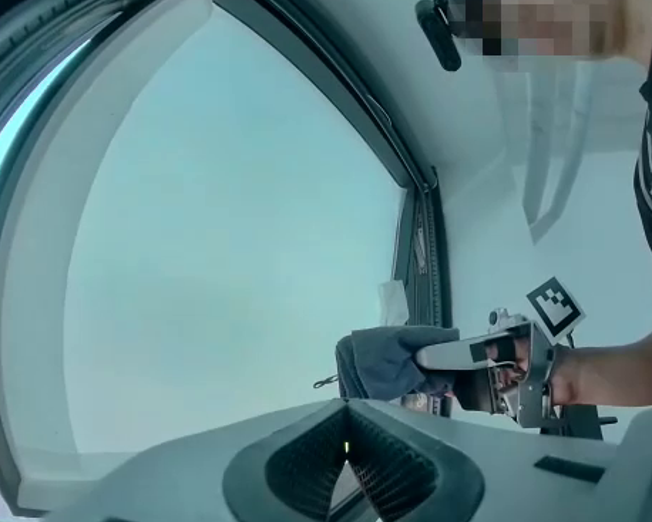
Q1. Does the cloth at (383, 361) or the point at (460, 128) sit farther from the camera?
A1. the point at (460, 128)

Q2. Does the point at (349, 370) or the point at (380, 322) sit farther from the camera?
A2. the point at (380, 322)

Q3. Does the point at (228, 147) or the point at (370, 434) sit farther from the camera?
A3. the point at (228, 147)

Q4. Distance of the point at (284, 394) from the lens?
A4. 13.6 inches

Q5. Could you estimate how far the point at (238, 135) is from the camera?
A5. 12.2 inches

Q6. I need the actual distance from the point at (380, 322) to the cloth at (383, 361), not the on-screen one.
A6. 15.6 inches

